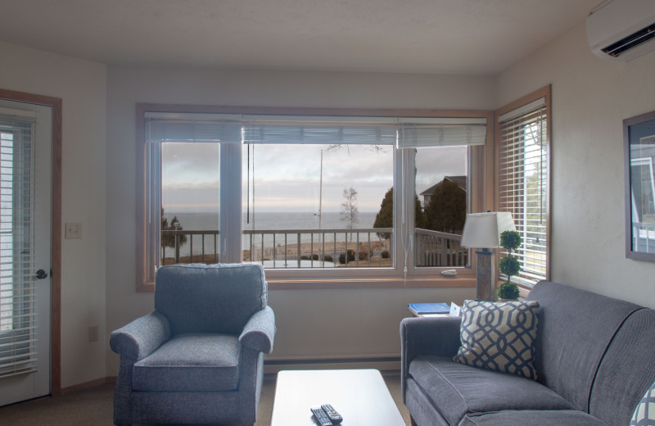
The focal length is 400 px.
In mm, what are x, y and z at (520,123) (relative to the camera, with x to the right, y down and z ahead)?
(1476, -686, 3072)

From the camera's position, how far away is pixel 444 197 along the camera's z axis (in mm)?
3494

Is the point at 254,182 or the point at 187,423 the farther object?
the point at 254,182

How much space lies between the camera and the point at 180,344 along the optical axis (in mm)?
2508

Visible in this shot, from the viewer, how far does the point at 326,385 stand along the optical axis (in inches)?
83.4

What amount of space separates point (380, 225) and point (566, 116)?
5.24ft

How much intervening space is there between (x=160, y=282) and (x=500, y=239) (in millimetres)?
2450

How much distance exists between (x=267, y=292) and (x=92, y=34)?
85.0 inches

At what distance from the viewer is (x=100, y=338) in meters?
3.14

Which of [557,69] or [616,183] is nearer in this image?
[616,183]

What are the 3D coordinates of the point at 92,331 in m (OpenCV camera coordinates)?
(-1.82, 0.91, 3.10)

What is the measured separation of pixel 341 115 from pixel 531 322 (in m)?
2.05

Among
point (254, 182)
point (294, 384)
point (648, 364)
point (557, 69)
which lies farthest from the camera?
point (254, 182)

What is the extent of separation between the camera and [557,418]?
1.66 meters

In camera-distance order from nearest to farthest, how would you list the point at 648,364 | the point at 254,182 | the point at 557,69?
the point at 648,364 → the point at 557,69 → the point at 254,182

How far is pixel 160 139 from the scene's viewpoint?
3.20 metres

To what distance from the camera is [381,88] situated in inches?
132

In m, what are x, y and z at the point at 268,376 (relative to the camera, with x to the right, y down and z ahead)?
(-0.47, 1.32, 3.23)

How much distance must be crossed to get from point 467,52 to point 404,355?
216 centimetres

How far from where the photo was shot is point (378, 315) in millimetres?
3342

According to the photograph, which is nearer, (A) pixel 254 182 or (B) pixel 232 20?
(B) pixel 232 20

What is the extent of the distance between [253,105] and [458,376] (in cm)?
246

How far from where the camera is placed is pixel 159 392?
2.25 m
